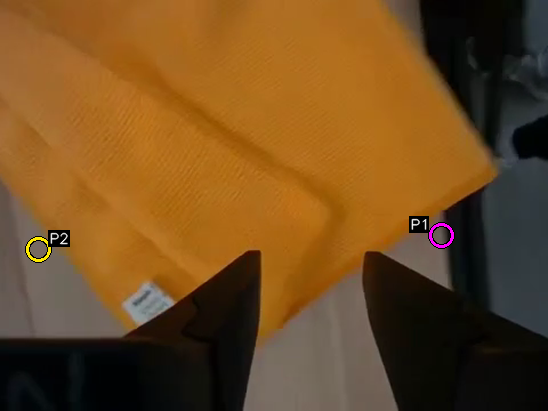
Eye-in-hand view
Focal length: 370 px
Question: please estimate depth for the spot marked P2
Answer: about 16.8 centimeters

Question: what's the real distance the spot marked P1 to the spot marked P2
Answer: about 18.7 centimeters

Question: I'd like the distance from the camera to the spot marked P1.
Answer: about 17.7 centimeters

